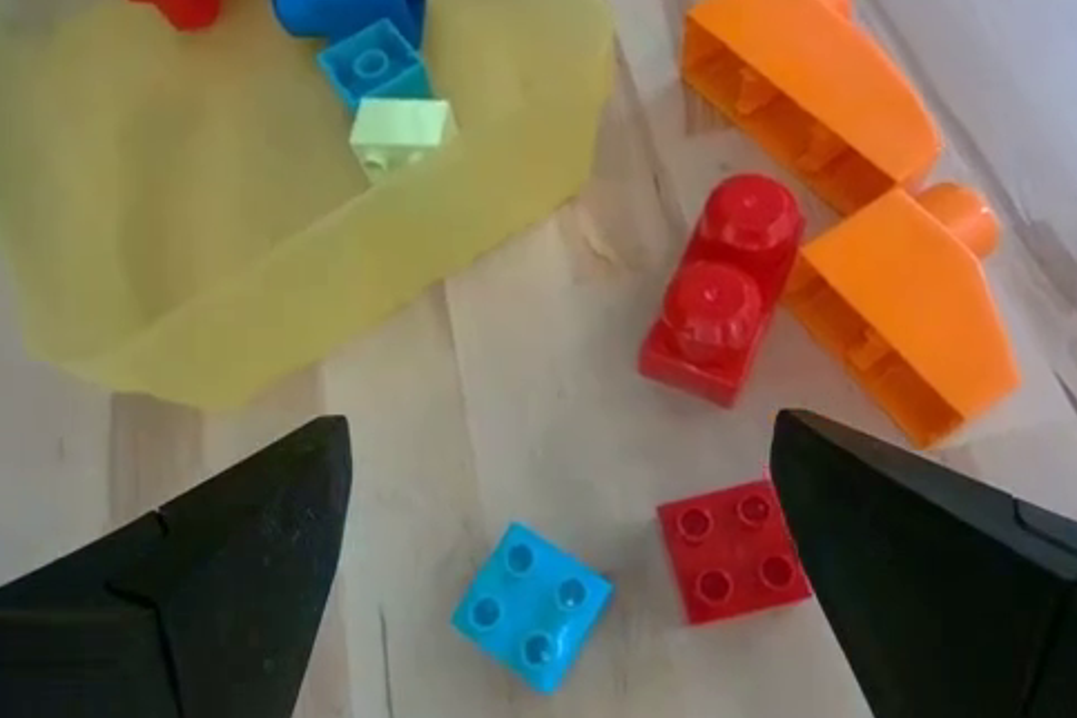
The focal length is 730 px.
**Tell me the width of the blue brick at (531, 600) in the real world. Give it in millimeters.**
I'd estimate 32 mm.

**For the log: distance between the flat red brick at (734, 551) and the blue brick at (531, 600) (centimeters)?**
Approximately 5.4 cm.

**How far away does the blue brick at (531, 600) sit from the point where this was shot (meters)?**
About 0.188 m from the camera.

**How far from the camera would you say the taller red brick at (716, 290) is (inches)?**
Estimated at 7.8 in.

